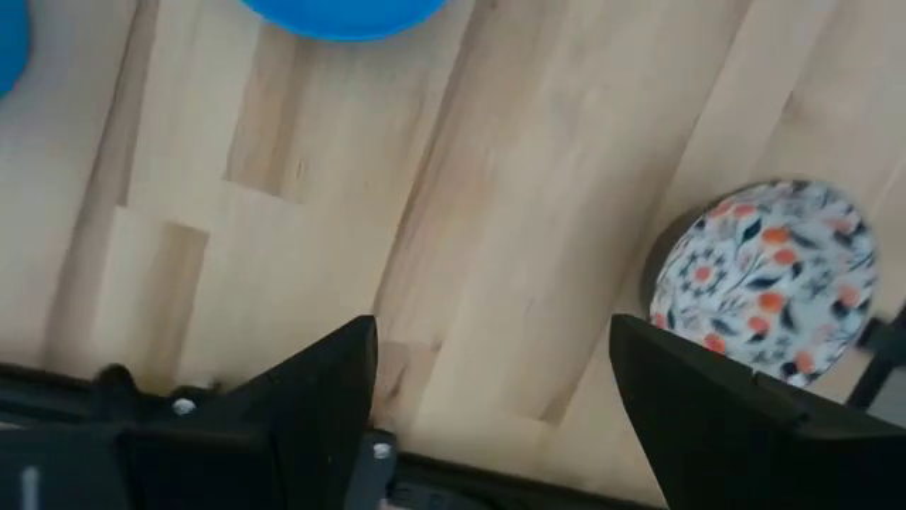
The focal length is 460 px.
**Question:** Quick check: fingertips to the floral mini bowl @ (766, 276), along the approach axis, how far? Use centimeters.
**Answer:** The floral mini bowl @ (766, 276) is 15.0 cm ahead.

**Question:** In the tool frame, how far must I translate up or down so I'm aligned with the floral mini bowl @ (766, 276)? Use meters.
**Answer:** The TCP, moving up or down in the gripper's own frame to center on the floral mini bowl @ (766, 276), needs to go 0.045 m down.

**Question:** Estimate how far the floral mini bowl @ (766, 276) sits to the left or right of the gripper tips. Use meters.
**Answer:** 0.170 m to the right, more or less.

